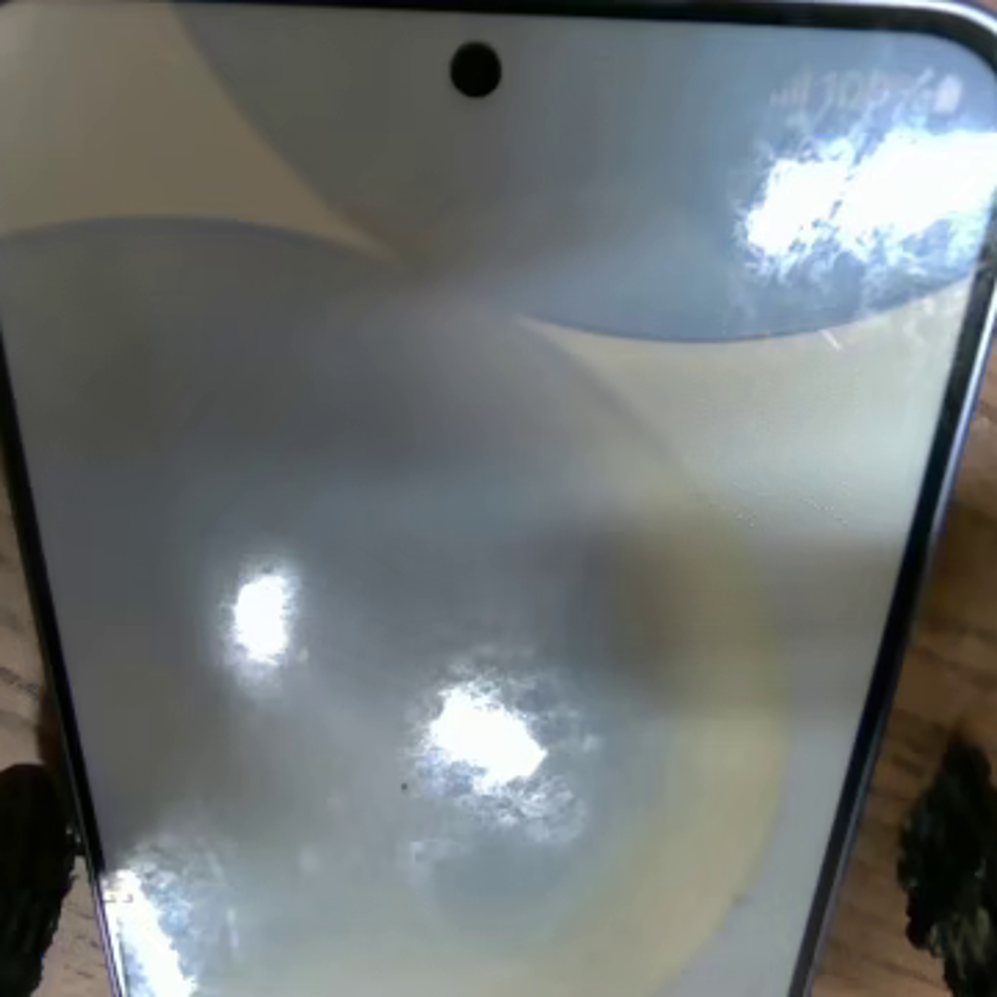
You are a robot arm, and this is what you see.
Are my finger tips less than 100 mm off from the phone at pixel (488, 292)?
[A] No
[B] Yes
[B] Yes

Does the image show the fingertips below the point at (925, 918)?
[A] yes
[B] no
[B] no

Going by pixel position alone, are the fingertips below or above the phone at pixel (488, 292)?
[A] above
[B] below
[B] below

